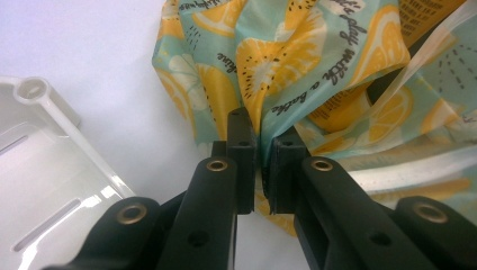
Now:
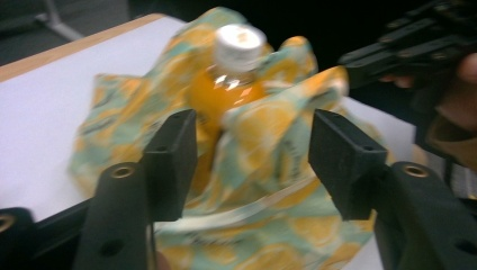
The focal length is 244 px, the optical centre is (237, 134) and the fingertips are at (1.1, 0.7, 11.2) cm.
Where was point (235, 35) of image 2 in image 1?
out of view
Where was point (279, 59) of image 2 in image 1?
out of view
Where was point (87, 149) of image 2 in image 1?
[181, 34]
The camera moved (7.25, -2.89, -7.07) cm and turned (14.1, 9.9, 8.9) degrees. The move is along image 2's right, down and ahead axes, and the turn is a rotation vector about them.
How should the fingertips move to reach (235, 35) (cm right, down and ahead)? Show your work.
Match in image 1: out of view, so can't triangulate
Depth ≈ 15.1 cm
Right of the camera = (x − centre x) × depth / focal length = (235 − 237) × 15.1 / 244 = -0.1 cm
Down from the camera = (y − centre y) × depth / focal length = (35 − 134) × 15.1 / 244 = -6.1 cm
From the fingertips = (right, down, depth) − fingertips = (-0.1, -6.1, 15.1) − (1.1, 0.7, 11.2) = (-1.2, -6.8, 3.9) cm
If I closed now, would that point be between the fingertips? no
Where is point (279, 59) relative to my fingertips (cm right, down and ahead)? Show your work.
Match in image 1: out of view, so can't triangulate
Depth ≈ 23.9 cm
Right of the camera = (x − centre x) × depth / focal length = (279 − 237) × 23.9 / 244 = 4.1 cm
Down from the camera = (y − centre y) × depth / focal length = (59 − 134) × 23.9 / 244 = -7.3 cm
From the fingertips = (right, down, depth) − fingertips = (4.1, -7.3, 23.9) − (1.1, 0.7, 11.2) = (3.0, -8.0, 12.7) cm
If I closed now, would that point be between the fingertips? no
